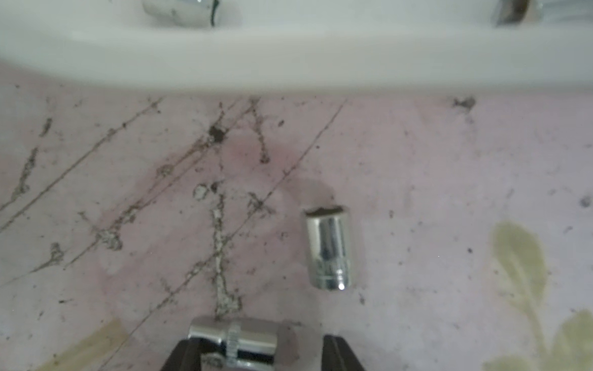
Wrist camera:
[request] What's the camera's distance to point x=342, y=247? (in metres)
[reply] ~0.091 m
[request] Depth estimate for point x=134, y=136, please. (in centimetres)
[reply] ~9.6 cm
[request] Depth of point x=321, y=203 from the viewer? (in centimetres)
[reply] ~10.2 cm
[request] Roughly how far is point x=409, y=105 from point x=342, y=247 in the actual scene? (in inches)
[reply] ~1.7 in
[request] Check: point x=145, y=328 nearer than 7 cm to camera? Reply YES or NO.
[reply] NO
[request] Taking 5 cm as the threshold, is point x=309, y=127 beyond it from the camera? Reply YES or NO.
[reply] YES
